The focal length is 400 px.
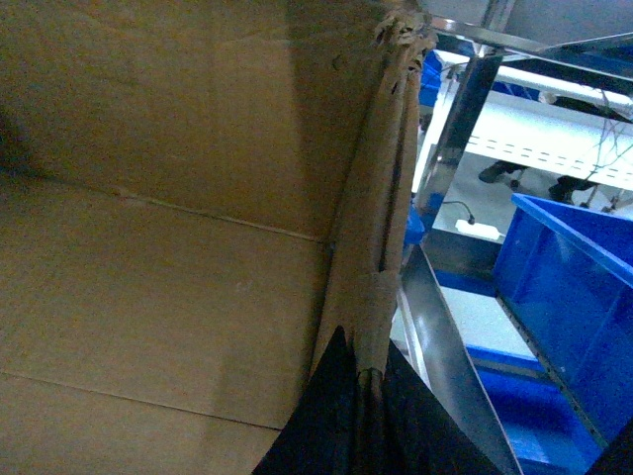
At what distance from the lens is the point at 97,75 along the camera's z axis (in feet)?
0.762

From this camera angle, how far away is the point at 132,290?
0.276 metres

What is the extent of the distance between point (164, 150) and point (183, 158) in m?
0.013

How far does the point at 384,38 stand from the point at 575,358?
0.516 metres

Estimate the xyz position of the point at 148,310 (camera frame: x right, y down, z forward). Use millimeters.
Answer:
(-118, 45, 269)

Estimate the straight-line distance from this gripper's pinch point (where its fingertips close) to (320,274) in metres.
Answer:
0.201

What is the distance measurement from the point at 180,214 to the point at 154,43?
0.444ft

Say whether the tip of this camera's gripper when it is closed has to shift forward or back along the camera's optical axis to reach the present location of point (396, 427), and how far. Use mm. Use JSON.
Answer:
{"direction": "back", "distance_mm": 35}

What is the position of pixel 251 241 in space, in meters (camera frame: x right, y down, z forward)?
(-0.056, -0.002, 0.311)

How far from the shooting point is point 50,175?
311mm

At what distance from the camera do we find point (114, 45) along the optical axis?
0.219 metres

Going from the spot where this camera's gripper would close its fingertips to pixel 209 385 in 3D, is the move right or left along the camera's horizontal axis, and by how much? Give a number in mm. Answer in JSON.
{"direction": "left", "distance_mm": 79}

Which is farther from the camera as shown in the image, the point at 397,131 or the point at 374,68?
the point at 374,68

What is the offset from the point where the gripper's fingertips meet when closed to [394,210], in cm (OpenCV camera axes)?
(1.0, -3.2, 0.2)

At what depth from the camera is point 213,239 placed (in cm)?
30.8

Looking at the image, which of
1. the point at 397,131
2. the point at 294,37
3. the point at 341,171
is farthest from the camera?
the point at 341,171

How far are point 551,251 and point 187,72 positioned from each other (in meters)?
0.591

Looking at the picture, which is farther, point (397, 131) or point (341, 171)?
point (341, 171)

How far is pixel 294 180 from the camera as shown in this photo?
27.6 cm

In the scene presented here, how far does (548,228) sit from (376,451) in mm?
666

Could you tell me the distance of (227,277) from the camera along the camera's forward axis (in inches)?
11.45

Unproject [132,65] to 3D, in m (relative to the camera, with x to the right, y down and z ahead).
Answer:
(-0.109, -0.102, 0.225)

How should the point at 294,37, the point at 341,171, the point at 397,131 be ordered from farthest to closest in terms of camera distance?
the point at 341,171 > the point at 294,37 > the point at 397,131

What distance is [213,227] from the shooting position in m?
0.314

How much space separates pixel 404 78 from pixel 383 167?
0.162 ft

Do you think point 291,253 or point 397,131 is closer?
point 397,131

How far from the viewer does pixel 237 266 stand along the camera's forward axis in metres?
0.297
